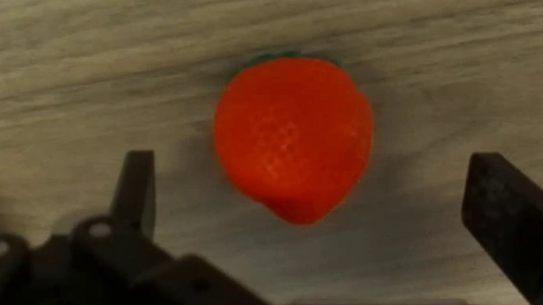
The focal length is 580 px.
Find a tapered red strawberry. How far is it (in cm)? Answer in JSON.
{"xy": [292, 131], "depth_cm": 15.2}
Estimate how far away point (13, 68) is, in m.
0.19
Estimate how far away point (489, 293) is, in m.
0.21
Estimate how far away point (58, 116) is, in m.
0.19
